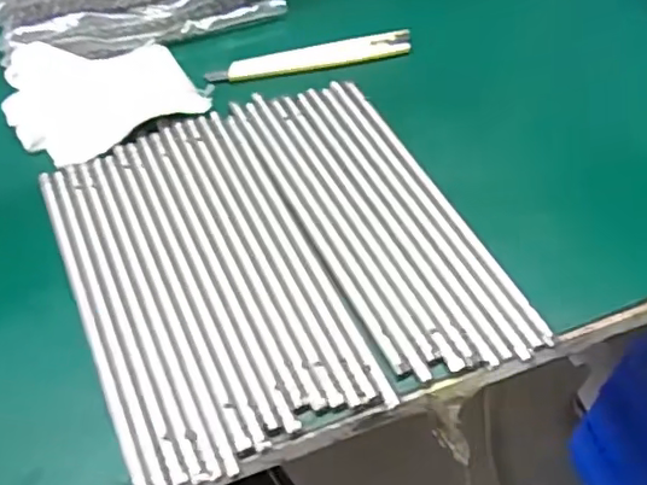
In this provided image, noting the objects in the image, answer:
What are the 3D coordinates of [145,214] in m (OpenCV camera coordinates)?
(-0.105, -0.017, 0.410)

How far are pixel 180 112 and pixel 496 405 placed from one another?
790 millimetres

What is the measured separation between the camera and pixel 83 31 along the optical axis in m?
0.475

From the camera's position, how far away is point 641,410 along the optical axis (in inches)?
32.96

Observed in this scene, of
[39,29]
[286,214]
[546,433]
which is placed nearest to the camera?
[286,214]

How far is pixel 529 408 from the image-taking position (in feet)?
3.448

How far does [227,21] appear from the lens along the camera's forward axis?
1.629ft

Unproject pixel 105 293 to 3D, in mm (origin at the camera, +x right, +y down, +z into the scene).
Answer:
(-119, 28, 380)

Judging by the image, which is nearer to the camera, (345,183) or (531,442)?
(345,183)

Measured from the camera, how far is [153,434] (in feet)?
1.089

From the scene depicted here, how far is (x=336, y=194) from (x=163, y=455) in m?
0.174

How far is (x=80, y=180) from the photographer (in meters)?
0.426

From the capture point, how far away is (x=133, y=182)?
42.5 centimetres

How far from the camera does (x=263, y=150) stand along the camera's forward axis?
1.417ft

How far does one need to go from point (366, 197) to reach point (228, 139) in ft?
0.328

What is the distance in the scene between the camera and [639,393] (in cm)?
84.2

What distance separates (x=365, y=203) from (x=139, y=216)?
0.133 m

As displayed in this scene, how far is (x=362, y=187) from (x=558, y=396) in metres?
0.763

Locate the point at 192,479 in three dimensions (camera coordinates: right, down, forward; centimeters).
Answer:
(-6.0, 10.9, 31.9)

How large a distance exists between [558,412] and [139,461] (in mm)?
851

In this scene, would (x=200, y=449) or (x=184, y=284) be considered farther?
(x=184, y=284)

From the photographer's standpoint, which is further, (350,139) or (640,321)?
(350,139)

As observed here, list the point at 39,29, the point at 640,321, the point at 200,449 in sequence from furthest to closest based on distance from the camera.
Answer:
the point at 39,29
the point at 640,321
the point at 200,449
